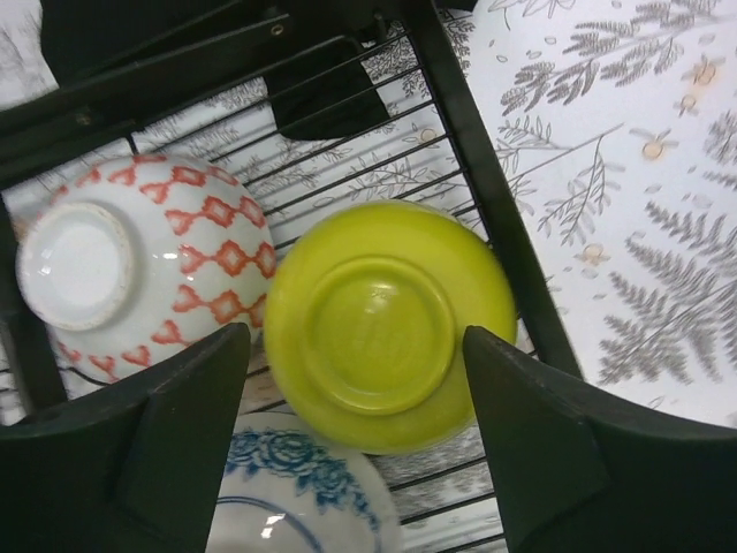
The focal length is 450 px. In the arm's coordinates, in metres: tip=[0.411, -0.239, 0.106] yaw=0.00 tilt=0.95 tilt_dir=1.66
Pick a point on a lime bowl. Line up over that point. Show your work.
Lime bowl: pixel (377, 293)
Going straight down, the gripper lands at: (356, 335)
Offset right in the picture ≈ 0.007 m
Offset up in the picture ≈ 0.014 m
Picture right, in the arm's axes = (cos(yaw), sin(yaw)) = (cos(0.00), sin(0.00)) = (1.000, 0.000)
Picture up, in the arm's axes = (-sin(yaw), cos(yaw)) = (0.000, 1.000)
Move = offset right × picture right + offset up × picture up = 0.007 × (1.000, 0.000) + 0.014 × (0.000, 1.000) = (0.007, 0.014) m
Goal = tip + move = (0.411, -0.239) + (0.007, 0.014) = (0.418, -0.225) m
Length of the move = √(0.007² + 0.014²) = 0.016 m
Lined up before moving (within 0.02 m)? 0.016 < 0.02, so yes
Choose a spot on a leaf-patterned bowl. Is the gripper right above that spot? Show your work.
Leaf-patterned bowl: pixel (297, 492)
Going straight down, the gripper lands at: (356, 335)
Offset right in the picture ≈ -0.025 m
Offset up in the picture ≈ -0.061 m
Picture right, in the arm's axes = (cos(yaw), sin(yaw)) = (cos(0.00), sin(0.00)) = (1.000, 0.000)
Picture up, in the arm's axes = (-sin(yaw), cos(yaw)) = (0.000, 1.000)
Move = offset right × picture right + offset up × picture up = -0.025 × (1.000, 0.000) + (-0.061) × (0.000, 1.000) = (-0.025, -0.061) m
Goal = tip + move = (0.411, -0.239) + (-0.025, -0.061) = (0.386, -0.300) m
Length of the move = √((-0.025)² + (-0.061)²) = 0.066 m
Lined up (within 0.02 m)? 0.066 ≥ 0.02, so no
